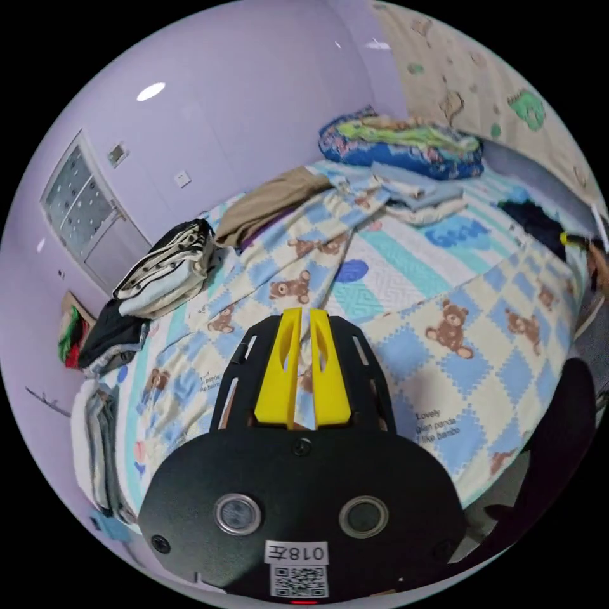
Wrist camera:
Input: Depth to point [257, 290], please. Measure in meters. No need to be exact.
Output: 0.60 m
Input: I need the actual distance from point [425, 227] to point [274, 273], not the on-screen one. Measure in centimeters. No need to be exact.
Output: 66 cm
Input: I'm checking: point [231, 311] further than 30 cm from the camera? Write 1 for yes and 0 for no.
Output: 1
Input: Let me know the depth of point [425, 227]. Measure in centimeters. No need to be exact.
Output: 61 cm
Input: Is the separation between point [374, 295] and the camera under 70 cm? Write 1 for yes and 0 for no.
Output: 1
